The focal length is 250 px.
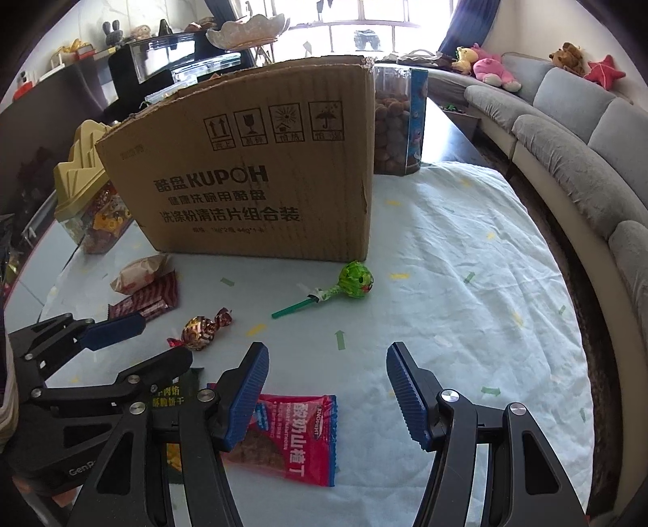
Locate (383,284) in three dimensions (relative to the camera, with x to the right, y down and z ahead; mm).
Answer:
(43, 4, 190)

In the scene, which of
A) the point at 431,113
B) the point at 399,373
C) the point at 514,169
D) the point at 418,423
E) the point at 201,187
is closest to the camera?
the point at 418,423

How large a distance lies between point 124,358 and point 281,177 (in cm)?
20.6

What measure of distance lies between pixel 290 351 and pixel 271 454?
2.80 inches

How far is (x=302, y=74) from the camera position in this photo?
89 millimetres

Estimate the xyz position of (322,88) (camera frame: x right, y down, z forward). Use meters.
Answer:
(-0.003, -0.091, 0.094)

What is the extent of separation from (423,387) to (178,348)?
0.132 meters

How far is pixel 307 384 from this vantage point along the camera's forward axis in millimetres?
149

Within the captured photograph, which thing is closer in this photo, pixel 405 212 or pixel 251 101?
pixel 251 101

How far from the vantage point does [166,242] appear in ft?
0.715

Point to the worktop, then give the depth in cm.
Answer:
(466,284), 18.3 cm

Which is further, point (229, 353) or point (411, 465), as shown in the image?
point (229, 353)

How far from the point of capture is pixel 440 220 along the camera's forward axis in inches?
9.07

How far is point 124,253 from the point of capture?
0.249 metres

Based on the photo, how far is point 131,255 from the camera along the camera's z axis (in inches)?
9.64

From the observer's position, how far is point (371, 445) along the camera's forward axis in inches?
4.77

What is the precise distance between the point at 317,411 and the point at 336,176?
0.444 ft

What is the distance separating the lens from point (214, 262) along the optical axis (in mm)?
221
